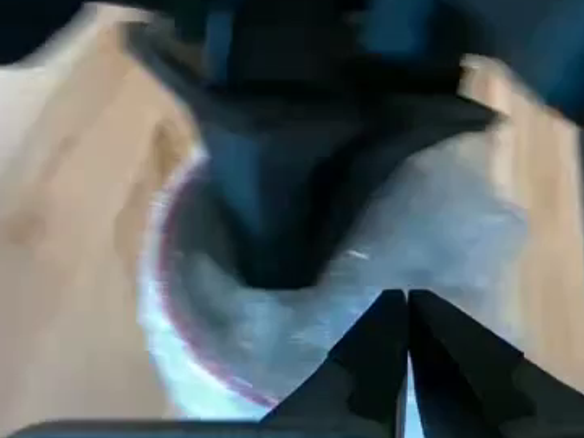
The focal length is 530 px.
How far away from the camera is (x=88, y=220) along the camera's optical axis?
0.863 feet

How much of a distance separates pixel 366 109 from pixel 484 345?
7.0 cm

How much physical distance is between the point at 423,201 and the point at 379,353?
7.5 centimetres

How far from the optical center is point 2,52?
0.080 m

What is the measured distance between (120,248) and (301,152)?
0.163 metres

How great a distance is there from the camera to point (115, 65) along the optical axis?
31.3cm

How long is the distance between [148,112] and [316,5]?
0.684 ft

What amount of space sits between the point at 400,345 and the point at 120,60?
28.6 cm

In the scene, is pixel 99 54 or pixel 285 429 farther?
pixel 99 54

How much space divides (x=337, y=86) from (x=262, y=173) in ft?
0.087

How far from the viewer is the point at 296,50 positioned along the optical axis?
4.48 inches

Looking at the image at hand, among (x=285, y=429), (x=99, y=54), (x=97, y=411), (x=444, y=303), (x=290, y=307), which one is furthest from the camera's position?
(x=99, y=54)

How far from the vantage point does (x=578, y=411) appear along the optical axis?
55 mm

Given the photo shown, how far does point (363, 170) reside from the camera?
131 mm

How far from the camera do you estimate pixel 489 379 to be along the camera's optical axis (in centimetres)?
6.4

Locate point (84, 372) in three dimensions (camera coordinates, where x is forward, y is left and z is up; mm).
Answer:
(230, 85, -64)

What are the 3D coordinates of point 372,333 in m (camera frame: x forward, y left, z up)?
(0.080, -0.013, -0.018)

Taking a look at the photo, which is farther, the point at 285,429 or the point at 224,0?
the point at 224,0

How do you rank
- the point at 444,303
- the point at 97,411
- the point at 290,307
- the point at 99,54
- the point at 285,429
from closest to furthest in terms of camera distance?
the point at 285,429, the point at 444,303, the point at 290,307, the point at 97,411, the point at 99,54

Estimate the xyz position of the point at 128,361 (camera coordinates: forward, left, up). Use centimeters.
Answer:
(23.5, 6.9, -6.1)

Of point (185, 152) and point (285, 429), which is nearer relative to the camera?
point (285, 429)

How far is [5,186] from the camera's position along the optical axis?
10.41 inches

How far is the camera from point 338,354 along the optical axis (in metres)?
0.074
